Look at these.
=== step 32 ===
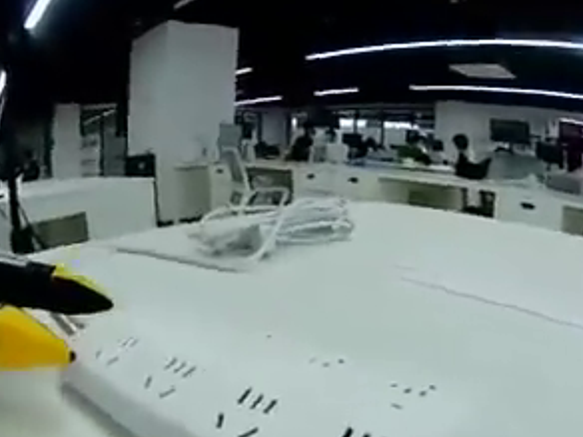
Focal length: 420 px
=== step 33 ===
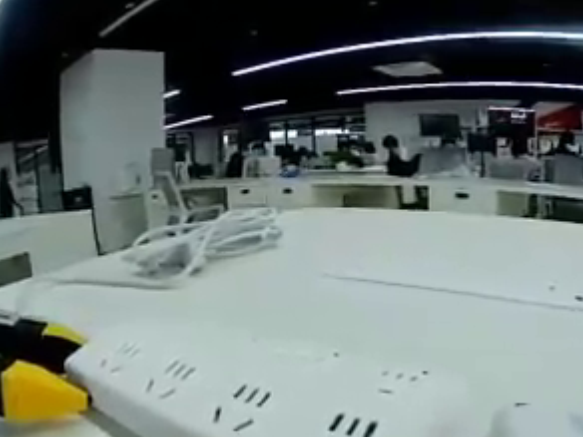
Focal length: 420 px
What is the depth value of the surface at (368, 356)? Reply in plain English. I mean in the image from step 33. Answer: The estimated depth of the surface at (368, 356) from the camera is 0.24 metres.
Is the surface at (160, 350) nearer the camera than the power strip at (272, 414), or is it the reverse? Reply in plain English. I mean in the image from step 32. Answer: Comparing how far the surface at (160, 350) and the power strip at (272, 414) are from the camera, the nearer is the power strip at (272, 414).
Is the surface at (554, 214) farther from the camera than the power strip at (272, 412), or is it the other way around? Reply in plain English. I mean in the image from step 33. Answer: Of the surface at (554, 214) and the power strip at (272, 412), the one with the larger depth is the surface at (554, 214).
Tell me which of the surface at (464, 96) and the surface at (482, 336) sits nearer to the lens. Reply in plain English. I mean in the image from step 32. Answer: The nearer to the camera, of the surface at (464, 96) and the surface at (482, 336), is the surface at (482, 336).
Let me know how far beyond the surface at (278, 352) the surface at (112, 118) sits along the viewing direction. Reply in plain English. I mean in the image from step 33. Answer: The offset in depth of the surface at (112, 118) relative to the surface at (278, 352) is 4.29 metres.
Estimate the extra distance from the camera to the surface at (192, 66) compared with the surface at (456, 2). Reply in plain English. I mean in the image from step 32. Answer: The surface at (192, 66) is more remote from the camera than the surface at (456, 2) by 0.91 metres.
